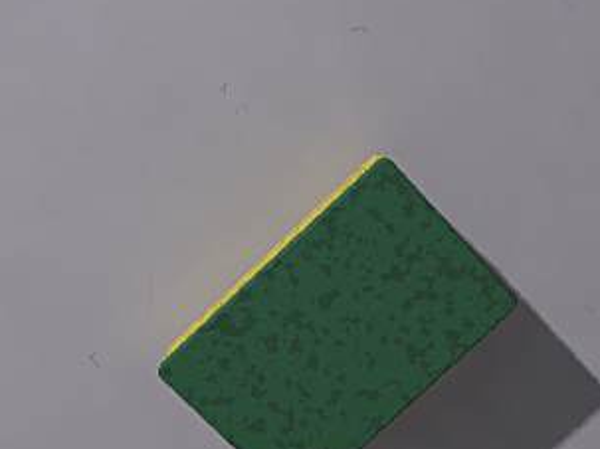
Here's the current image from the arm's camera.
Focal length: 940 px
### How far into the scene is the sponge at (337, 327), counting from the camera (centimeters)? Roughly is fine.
Roughly 28 cm.

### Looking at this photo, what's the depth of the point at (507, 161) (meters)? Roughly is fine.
About 0.30 m.

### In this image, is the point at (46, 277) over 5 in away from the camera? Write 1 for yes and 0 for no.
1

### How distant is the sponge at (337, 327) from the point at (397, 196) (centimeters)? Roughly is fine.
approx 4 cm

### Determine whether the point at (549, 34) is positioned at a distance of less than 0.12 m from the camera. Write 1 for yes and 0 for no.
0

